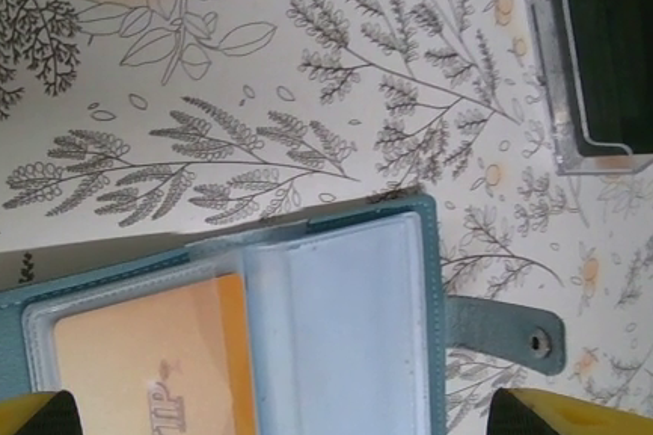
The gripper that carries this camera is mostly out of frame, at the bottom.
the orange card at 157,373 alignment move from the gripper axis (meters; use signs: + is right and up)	[-0.032, -0.035]
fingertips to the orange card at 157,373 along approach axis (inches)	1.9
